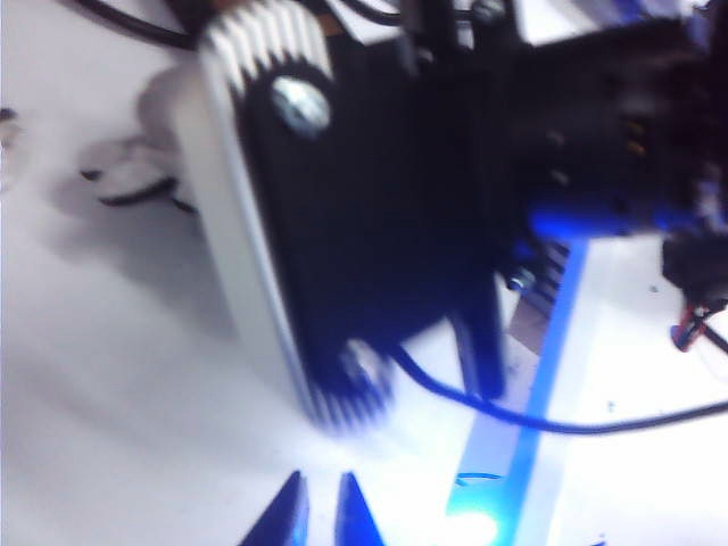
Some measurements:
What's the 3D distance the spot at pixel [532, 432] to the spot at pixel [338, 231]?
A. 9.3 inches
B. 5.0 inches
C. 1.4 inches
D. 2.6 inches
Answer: A.
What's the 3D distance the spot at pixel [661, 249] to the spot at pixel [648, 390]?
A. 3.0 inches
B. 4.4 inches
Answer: B.
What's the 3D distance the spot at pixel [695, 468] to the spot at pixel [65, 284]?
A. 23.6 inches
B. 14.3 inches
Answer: B.
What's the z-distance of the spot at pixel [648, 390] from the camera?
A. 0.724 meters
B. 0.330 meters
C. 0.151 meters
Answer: B.
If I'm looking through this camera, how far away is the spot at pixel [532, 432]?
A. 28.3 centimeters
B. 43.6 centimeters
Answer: A.
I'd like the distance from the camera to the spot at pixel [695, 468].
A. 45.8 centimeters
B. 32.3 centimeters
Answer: B.
